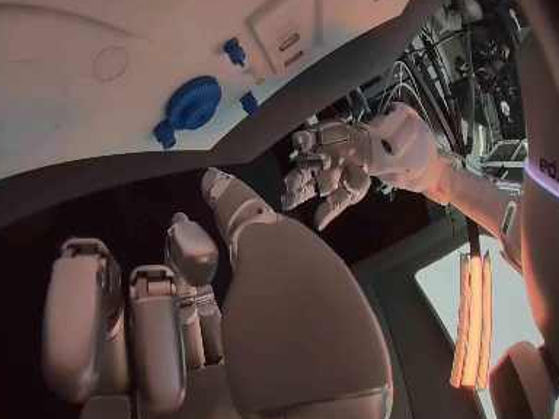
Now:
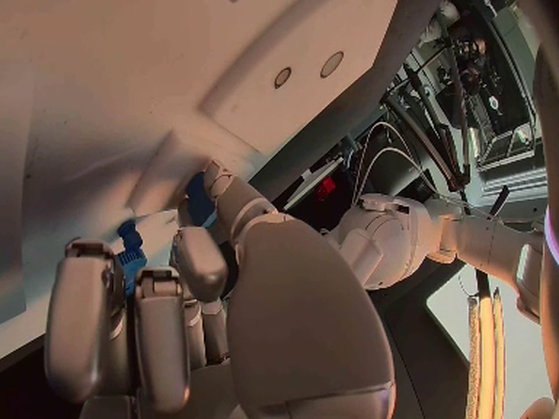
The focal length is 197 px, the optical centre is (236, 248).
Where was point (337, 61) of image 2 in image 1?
out of view
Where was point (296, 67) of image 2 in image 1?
out of view
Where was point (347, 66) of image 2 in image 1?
[386, 1]
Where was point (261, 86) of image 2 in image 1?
out of view
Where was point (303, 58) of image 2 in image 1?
out of view
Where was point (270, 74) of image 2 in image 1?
out of view
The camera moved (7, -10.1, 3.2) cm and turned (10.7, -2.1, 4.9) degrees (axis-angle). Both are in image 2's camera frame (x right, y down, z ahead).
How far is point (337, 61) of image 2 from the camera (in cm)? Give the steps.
Match in image 1: out of view, so can't triangulate
Depth by eye ≈ 10.4 cm
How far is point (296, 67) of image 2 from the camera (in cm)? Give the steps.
Match in image 1: out of view, so can't triangulate
Depth by eye ≈ 9.1 cm
